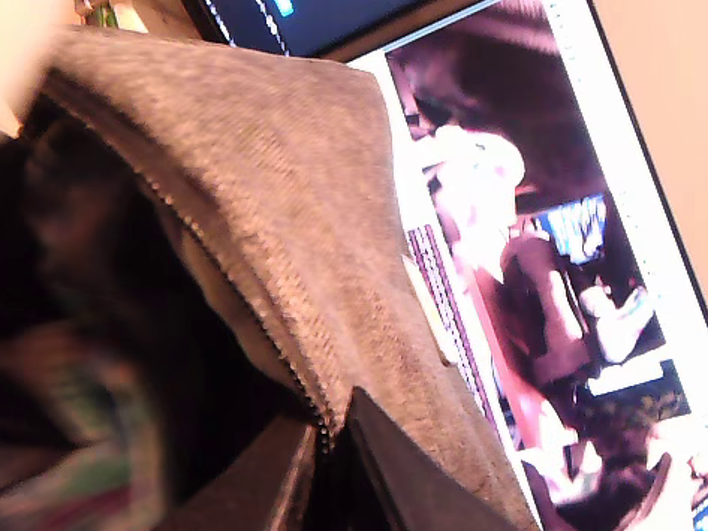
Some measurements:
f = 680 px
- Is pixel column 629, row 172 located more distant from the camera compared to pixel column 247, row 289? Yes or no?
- Yes
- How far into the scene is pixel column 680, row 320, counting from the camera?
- 53.5 cm, roughly.
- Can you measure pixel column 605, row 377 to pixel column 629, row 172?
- I'd say 16.3 cm.
